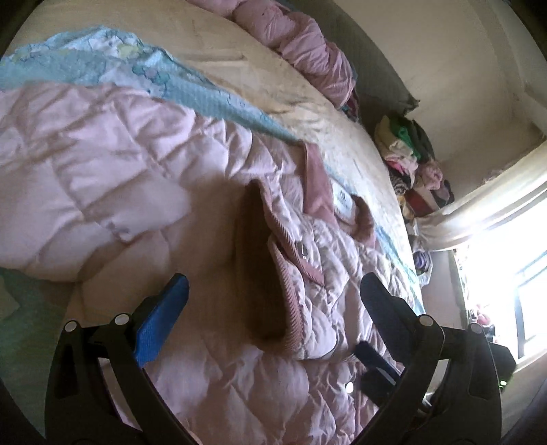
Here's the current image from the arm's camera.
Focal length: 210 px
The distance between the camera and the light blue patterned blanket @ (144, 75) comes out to 7.1 in.
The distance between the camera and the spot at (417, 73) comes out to 51.3 in.
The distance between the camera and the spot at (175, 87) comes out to 8.3 in.
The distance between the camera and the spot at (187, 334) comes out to 4.2 in.
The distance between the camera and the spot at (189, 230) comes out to 5.4 in.
